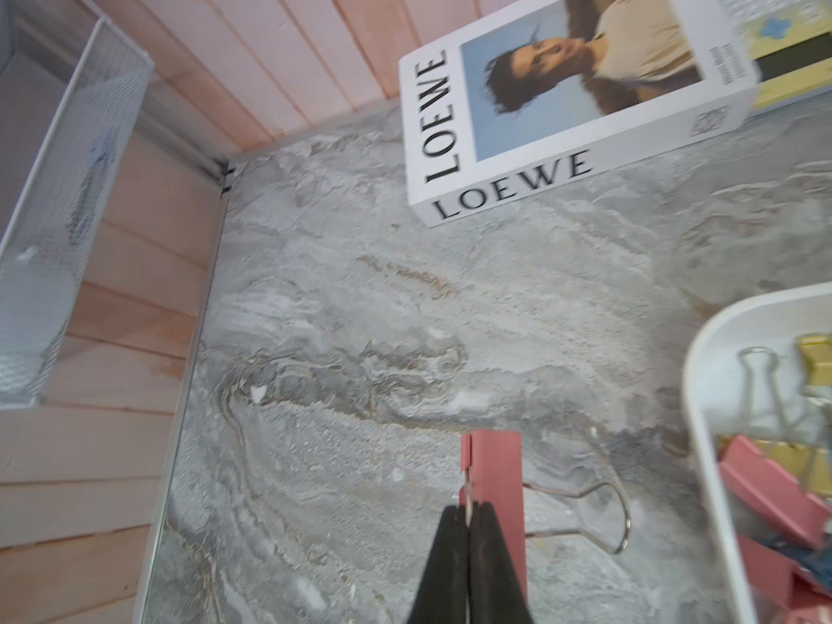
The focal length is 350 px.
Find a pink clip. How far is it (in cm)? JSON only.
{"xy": [755, 475], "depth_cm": 18.8}
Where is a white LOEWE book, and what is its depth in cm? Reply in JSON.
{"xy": [573, 86], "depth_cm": 28.1}
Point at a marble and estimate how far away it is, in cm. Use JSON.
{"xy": [387, 335], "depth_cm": 32.3}
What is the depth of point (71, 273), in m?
0.284
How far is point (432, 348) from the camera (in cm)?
30.4
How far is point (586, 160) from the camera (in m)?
0.283
